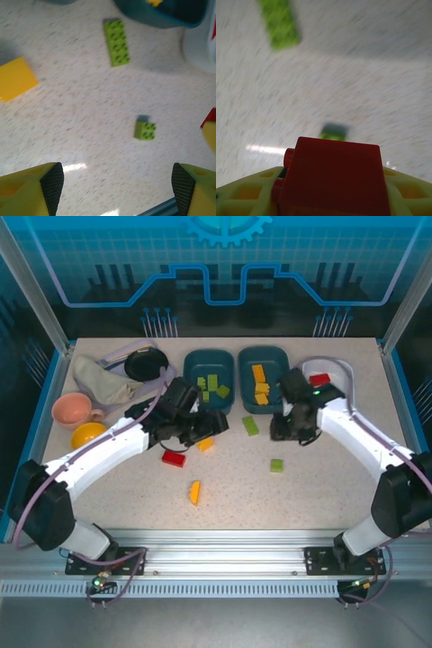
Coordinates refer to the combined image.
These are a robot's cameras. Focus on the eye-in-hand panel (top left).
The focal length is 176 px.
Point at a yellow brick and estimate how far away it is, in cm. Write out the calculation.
Location: (11, 78)
Edge pixels: (1, 65), (18, 95)
Size in pixels = √((18 - 1)² + (95 - 65)²) = 34 px
True size ≈ 3.1 cm
Distance from the camera = focal length · true size / size in pixels = 176 · 3.1 / 34 = 16.0 cm
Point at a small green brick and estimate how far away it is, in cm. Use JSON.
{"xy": [145, 130], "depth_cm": 30.2}
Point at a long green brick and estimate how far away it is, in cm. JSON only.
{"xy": [116, 36], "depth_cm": 25.5}
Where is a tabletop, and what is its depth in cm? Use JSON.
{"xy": [74, 117], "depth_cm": 24.5}
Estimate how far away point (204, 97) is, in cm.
44.2
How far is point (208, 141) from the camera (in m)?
0.202
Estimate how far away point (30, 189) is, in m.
0.063
